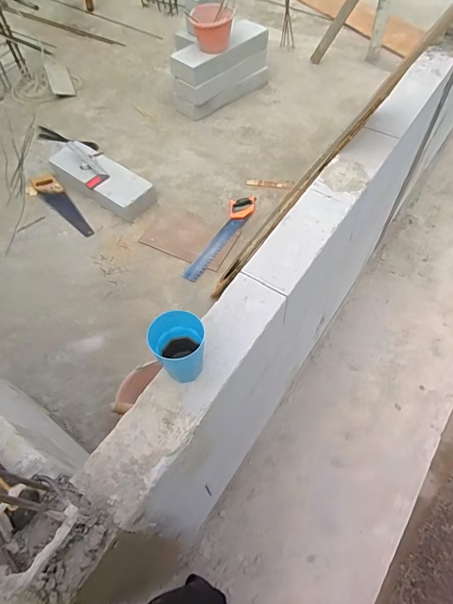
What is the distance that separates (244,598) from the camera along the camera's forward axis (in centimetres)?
112.1

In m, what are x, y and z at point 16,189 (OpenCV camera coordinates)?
(-1.203, -0.643, 2.282)

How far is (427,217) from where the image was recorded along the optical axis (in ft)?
6.54

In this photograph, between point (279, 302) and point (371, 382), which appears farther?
point (371, 382)

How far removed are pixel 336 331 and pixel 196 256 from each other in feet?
2.35

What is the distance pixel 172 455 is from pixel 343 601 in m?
0.93

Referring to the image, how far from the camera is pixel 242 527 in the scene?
4.036 ft

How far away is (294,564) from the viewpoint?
1.16 meters

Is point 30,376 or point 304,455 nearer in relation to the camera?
point 304,455

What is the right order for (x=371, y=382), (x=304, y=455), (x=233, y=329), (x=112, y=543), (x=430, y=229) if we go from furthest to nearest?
(x=430, y=229), (x=371, y=382), (x=304, y=455), (x=233, y=329), (x=112, y=543)

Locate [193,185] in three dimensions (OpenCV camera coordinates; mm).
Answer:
(-184, -636, 2186)

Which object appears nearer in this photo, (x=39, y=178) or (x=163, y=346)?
(x=163, y=346)

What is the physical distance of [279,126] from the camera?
8.198 feet

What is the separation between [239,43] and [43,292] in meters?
1.85

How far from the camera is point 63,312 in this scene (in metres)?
1.76

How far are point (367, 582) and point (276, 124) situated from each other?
7.756 ft

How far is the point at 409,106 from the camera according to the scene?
984 millimetres

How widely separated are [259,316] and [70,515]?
0.39 meters

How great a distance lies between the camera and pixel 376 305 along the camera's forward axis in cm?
168.1

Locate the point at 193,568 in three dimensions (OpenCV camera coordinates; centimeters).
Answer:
(-9.8, 80.1, 117.0)

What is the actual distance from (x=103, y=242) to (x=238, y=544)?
1.46m

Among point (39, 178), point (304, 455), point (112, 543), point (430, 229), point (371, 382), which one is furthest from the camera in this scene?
point (39, 178)

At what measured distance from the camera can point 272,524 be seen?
1.23m
